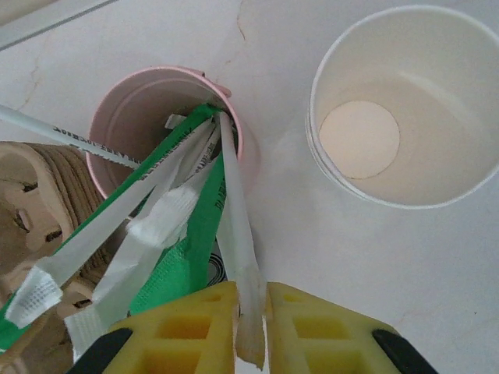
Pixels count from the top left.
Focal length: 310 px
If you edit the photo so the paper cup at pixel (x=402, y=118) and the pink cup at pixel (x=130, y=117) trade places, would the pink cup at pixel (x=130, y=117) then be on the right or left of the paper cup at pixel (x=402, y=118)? right
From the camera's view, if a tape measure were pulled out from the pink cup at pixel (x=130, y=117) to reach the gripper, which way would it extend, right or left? right
